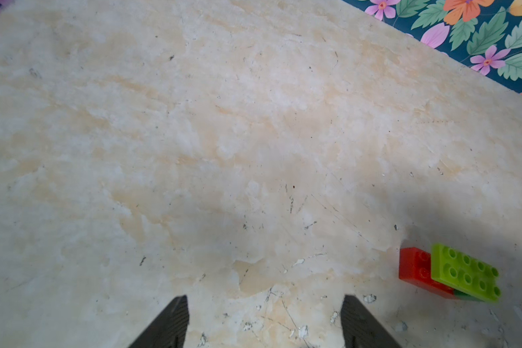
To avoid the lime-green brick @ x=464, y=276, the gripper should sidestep left.
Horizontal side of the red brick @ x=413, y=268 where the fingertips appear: left
